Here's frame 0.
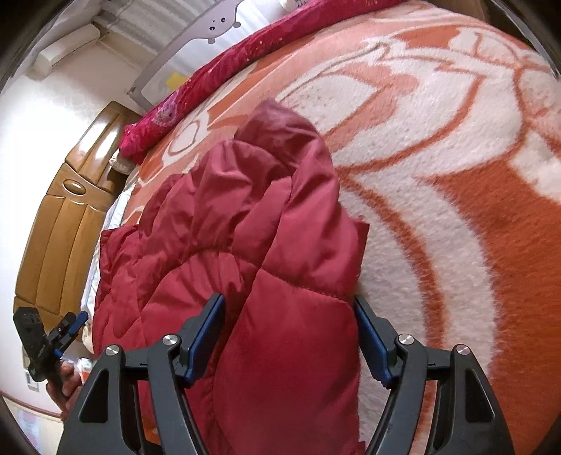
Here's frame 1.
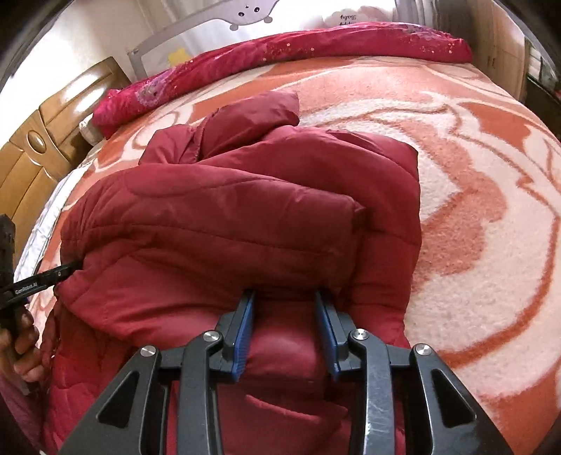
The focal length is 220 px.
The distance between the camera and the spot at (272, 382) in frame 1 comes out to 3 in.
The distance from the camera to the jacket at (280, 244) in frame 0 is 4 in.
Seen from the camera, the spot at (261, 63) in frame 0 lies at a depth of 24 in.
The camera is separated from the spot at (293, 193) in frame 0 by 5 in.
